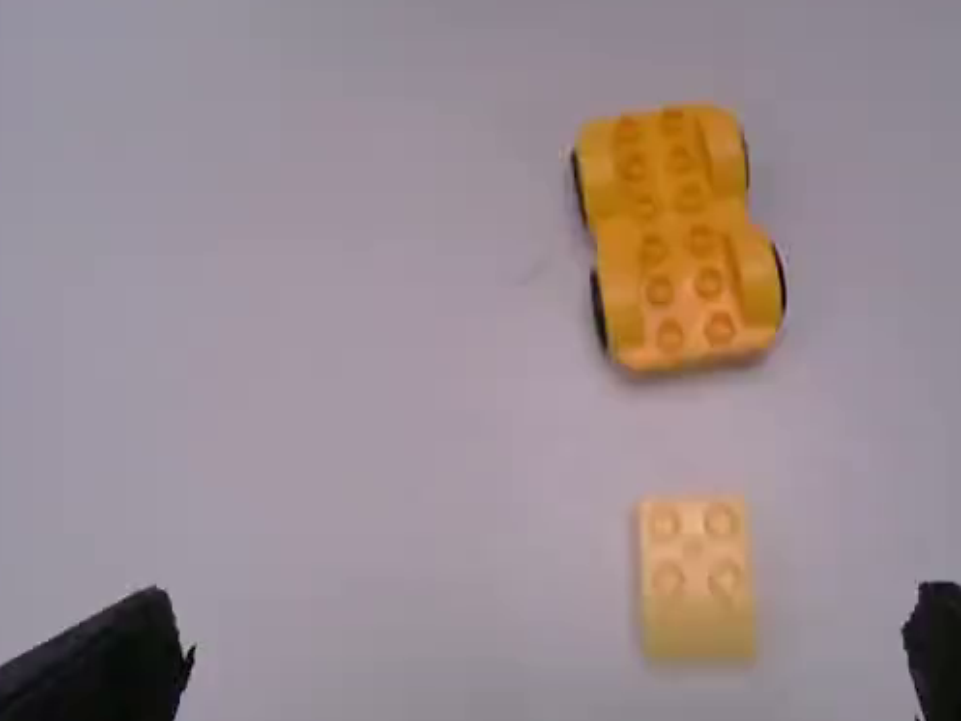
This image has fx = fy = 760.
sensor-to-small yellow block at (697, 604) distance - 22.3cm
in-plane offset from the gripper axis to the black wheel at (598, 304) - Right by 1.7cm and down by 2.0cm
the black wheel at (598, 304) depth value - 24.5cm
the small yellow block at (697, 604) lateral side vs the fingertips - Right
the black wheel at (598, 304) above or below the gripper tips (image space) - Above
